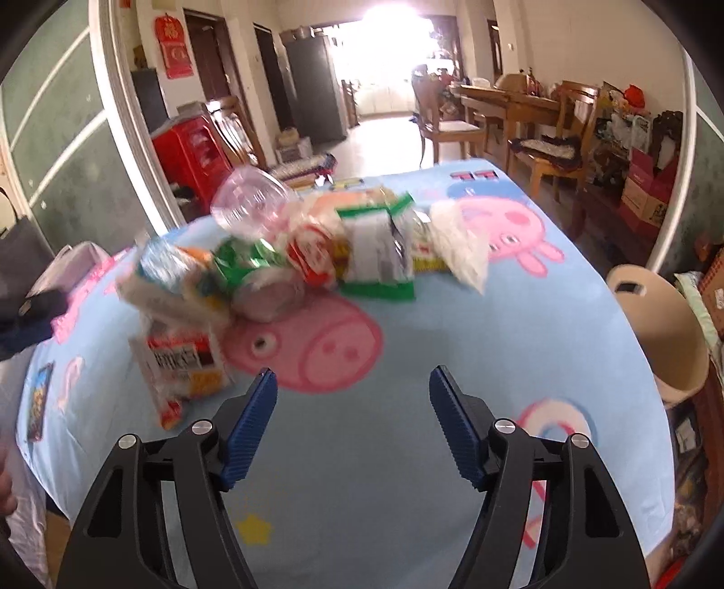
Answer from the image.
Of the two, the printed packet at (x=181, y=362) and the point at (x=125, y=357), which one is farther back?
the point at (x=125, y=357)
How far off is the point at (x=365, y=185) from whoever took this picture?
42.9 cm
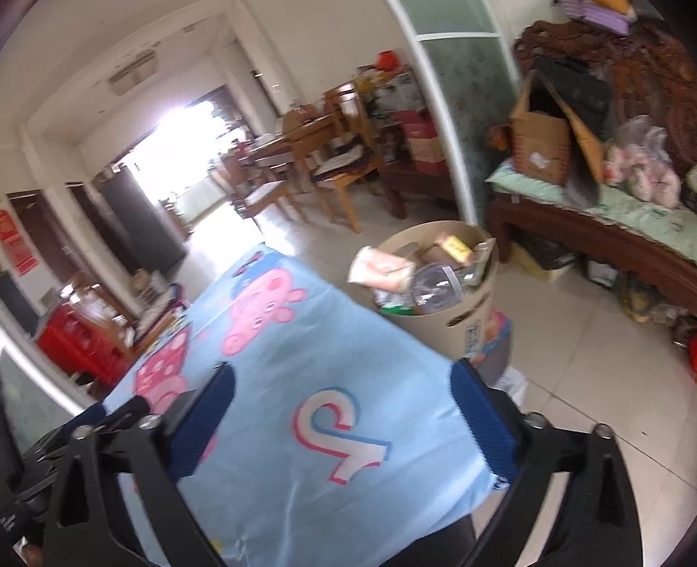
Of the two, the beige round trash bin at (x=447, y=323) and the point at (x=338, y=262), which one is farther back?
the point at (x=338, y=262)
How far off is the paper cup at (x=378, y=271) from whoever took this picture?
40.0 cm
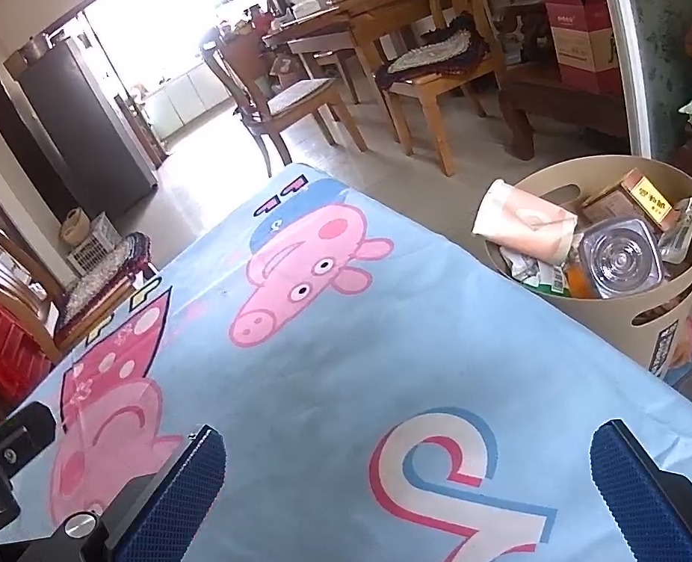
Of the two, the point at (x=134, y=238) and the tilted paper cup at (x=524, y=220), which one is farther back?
the point at (x=134, y=238)
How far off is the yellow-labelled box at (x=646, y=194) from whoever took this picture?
32.4 cm
